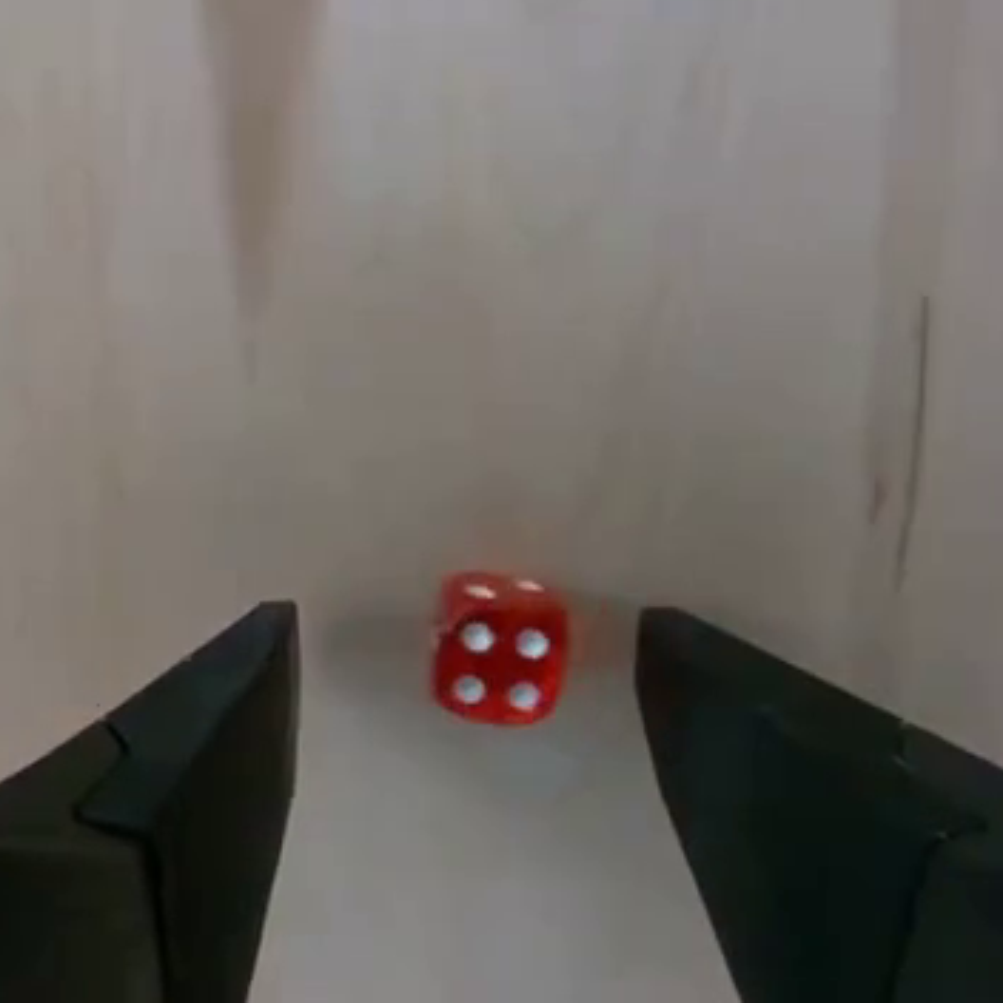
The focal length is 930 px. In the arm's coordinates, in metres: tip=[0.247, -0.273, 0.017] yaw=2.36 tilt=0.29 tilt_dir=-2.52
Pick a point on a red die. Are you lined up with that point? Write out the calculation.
Red die: at (500, 648)
Spot straight below the gripper: (465, 659)
Offset right in the image: about 0.003 m
Offset up in the image: about 0.003 m
Image right, in the arm's axes = (cos(yaw), sin(yaw)) = (cos(2.36), sin(2.36)) = (-0.710, 0.704)
Image up, in the arm's axes = (-sin(yaw), cos(yaw)) = (-0.704, -0.710)
Move = offset right * image right + offset up * image up = 0.003 * (-0.710, 0.704) + 0.003 * (-0.704, -0.710) = (-0.004, 0.000) m
New position = tip + move = (0.247, -0.273) + (-0.004, 0.000) = (0.243, -0.273) m
Length of the move = sqrt((-0.004)^2 + 0.000^2) = 0.004 m
Lined up (within 0.02 m)? 0.004 < 0.02, so yes
